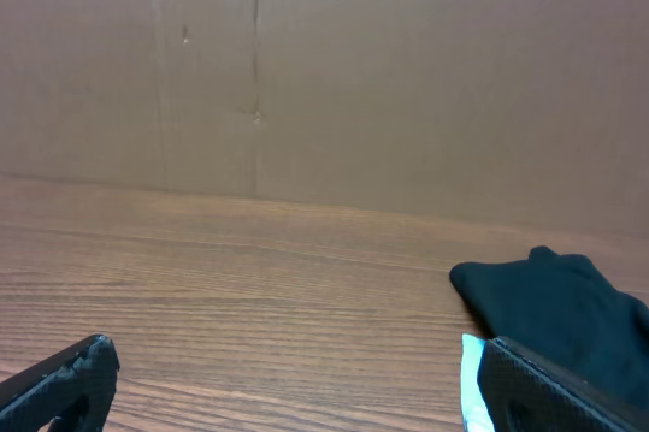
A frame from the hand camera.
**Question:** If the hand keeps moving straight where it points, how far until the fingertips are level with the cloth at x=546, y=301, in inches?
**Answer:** Close to 9.4 in.

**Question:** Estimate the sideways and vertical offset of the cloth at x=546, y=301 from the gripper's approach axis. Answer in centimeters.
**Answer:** The in-plane displacement from the gripper axis to the cloth at x=546, y=301 amounts to 24.1 cm to the right and 16.4 cm down.

